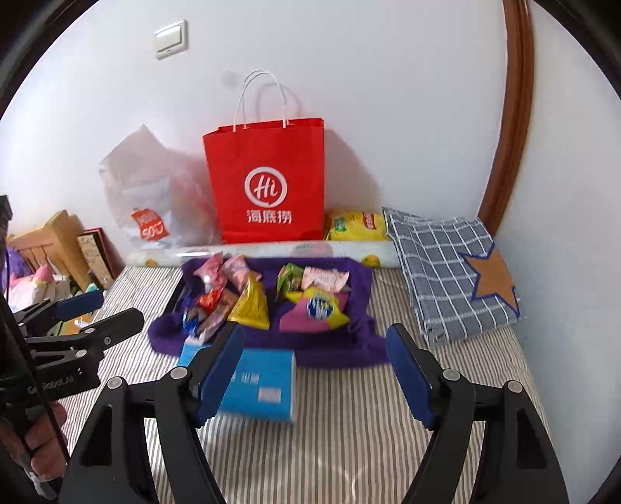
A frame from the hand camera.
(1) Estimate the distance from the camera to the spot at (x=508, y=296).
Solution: 36.8 cm
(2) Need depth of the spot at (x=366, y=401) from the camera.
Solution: 27.8 cm
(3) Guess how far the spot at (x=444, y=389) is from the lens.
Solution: 6.7 cm
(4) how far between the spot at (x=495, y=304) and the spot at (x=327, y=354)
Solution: 33.9 cm
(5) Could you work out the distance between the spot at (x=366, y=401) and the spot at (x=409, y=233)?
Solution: 32.0 cm
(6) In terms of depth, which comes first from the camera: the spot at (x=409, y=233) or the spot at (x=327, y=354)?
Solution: the spot at (x=327, y=354)
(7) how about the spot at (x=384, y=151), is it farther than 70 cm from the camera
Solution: no
